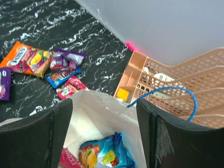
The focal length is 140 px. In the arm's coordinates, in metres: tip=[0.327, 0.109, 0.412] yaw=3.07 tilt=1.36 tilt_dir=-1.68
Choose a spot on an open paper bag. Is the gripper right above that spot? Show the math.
Open paper bag: pixel (87, 118)
Where the gripper would land: (86, 138)
Offset right in the picture ≈ -0.003 m
Offset up in the picture ≈ 0.070 m
Picture right, in the arm's axes = (cos(yaw), sin(yaw)) = (cos(3.07), sin(3.07)) = (-0.997, 0.072)
Picture up, in the arm's axes = (-sin(yaw), cos(yaw)) = (-0.072, -0.997)
Move = offset right * picture right + offset up * picture up = -0.003 * (-0.997, 0.072) + 0.070 * (-0.072, -0.997) = (-0.002, -0.070) m
New position = tip + move = (0.327, 0.109) + (-0.002, -0.070) = (0.325, 0.039) m
Length of the move = sqrt((-0.002)^2 + (-0.070)^2) = 0.070 m
Lined up (within 0.02 m)? 0.070 >= 0.02, so no
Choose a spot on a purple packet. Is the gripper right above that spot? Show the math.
Purple packet: pixel (67, 58)
Where the gripper would land: (86, 138)
Offset right in the picture ≈ -0.097 m
Offset up in the picture ≈ 0.275 m
Picture right, in the arm's axes = (cos(yaw), sin(yaw)) = (cos(3.07), sin(3.07)) = (-0.997, 0.072)
Picture up, in the arm's axes = (-sin(yaw), cos(yaw)) = (-0.072, -0.997)
Move = offset right * picture right + offset up * picture up = -0.097 * (-0.997, 0.072) + 0.275 * (-0.072, -0.997) = (0.077, -0.281) m
New position = tip + move = (0.327, 0.109) + (0.077, -0.281) = (0.404, -0.172) m
Length of the move = sqrt(0.077^2 + (-0.281)^2) = 0.291 m
Lined up (within 0.02 m)? 0.291 >= 0.02, so no
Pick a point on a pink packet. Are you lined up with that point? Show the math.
Pink packet: pixel (68, 162)
Where the gripper would land: (86, 138)
Offset right in the picture ≈ -0.047 m
Offset up in the picture ≈ -0.068 m
Picture right, in the arm's axes = (cos(yaw), sin(yaw)) = (cos(3.07), sin(3.07)) = (-0.997, 0.072)
Picture up, in the arm's axes = (-sin(yaw), cos(yaw)) = (-0.072, -0.997)
Move = offset right * picture right + offset up * picture up = -0.047 * (-0.997, 0.072) + (-0.068) * (-0.072, -0.997) = (0.052, 0.064) m
New position = tip + move = (0.327, 0.109) + (0.052, 0.064) = (0.379, 0.173) m
Length of the move = sqrt(0.052^2 + 0.064^2) = 0.082 m
Lined up (within 0.02 m)? 0.082 >= 0.02, so no
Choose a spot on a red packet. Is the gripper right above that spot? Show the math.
Red packet: pixel (70, 87)
Where the gripper would land: (86, 138)
Offset right in the picture ≈ -0.076 m
Offset up in the picture ≈ 0.189 m
Picture right, in the arm's axes = (cos(yaw), sin(yaw)) = (cos(3.07), sin(3.07)) = (-0.997, 0.072)
Picture up, in the arm's axes = (-sin(yaw), cos(yaw)) = (-0.072, -0.997)
Move = offset right * picture right + offset up * picture up = -0.076 * (-0.997, 0.072) + 0.189 * (-0.072, -0.997) = (0.062, -0.194) m
New position = tip + move = (0.327, 0.109) + (0.062, -0.194) = (0.389, -0.085) m
Length of the move = sqrt(0.062^2 + (-0.194)^2) = 0.204 m
Lined up (within 0.02 m)? 0.204 >= 0.02, so no
